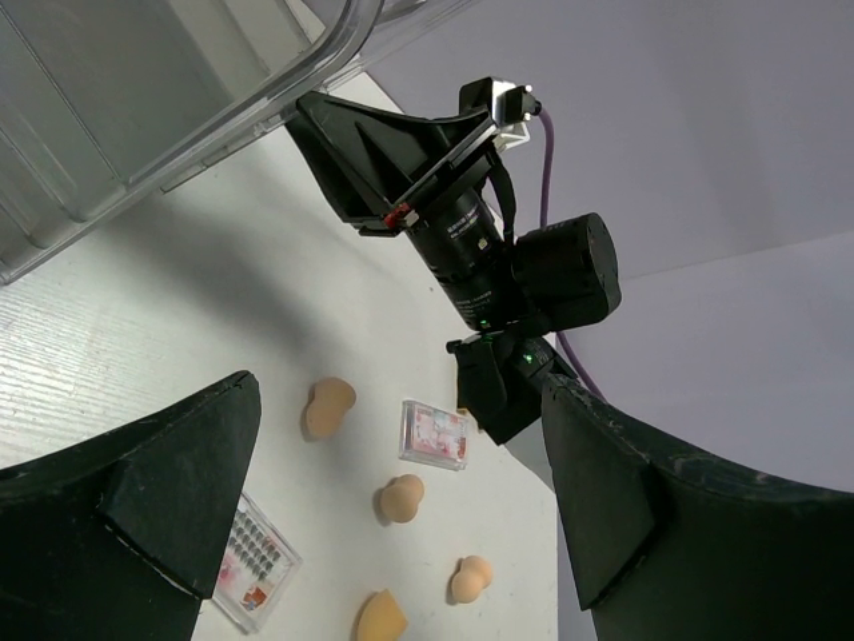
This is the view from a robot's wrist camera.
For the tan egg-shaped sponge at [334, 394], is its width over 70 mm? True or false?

False.

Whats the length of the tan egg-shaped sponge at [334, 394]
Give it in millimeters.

Roughly 55 mm at its longest.

